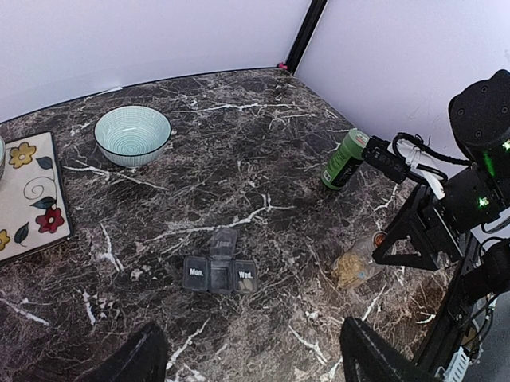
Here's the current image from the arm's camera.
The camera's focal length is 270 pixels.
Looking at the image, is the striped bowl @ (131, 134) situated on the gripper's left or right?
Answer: left
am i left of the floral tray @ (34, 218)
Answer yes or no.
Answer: no
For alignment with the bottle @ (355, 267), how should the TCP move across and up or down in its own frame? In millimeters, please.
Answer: 138 millimeters to the right, 140 millimeters down
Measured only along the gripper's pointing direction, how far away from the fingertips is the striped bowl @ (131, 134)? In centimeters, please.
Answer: around 32.2 centimeters
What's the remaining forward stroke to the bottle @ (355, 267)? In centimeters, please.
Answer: around 20.5 centimeters
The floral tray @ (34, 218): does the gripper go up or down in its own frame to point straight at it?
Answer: down
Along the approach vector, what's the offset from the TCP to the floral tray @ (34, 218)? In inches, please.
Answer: around 6.8 inches
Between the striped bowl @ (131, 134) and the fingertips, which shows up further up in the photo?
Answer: the striped bowl @ (131, 134)
